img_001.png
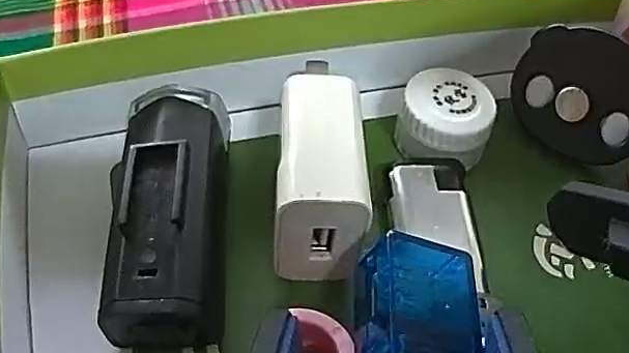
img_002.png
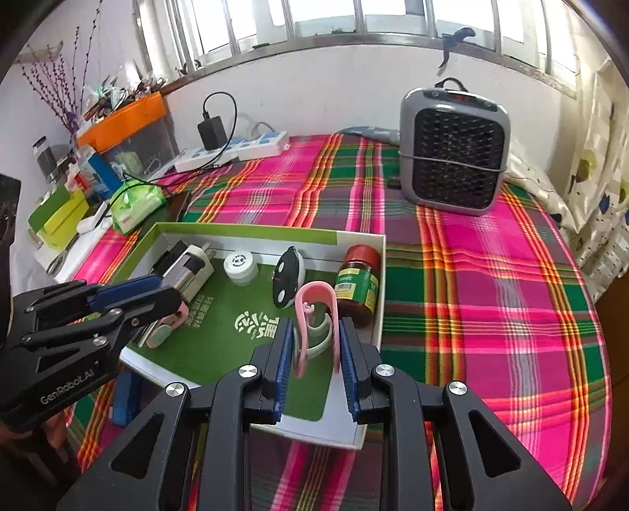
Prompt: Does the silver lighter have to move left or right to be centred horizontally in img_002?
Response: Right.

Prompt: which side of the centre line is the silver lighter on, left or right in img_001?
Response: Right.

